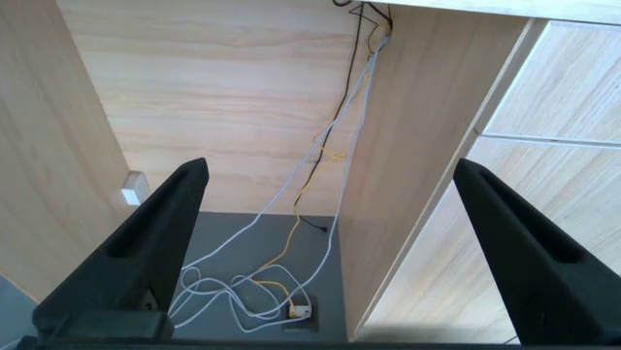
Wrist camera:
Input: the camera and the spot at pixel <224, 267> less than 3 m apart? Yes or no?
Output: Yes
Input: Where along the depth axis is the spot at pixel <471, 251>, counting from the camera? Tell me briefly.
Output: The camera is 0.590 m from the spot at pixel <471, 251>.
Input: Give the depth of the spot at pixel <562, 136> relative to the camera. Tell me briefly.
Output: Close to 0.405 m.
